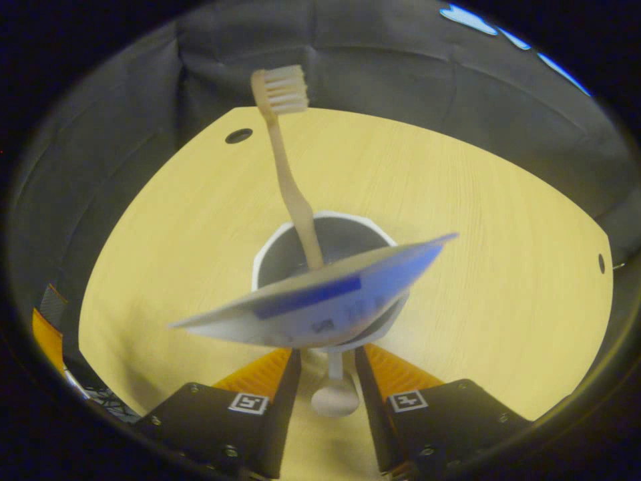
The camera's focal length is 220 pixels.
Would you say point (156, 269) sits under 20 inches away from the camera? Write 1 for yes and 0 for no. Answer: 1
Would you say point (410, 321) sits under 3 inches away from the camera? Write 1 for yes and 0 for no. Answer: 0
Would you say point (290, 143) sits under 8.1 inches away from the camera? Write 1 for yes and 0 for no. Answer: 0
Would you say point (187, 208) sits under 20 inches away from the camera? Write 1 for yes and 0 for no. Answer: 1
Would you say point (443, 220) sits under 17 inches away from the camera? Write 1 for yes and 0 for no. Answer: 1
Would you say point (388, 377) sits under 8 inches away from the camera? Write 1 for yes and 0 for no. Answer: 1
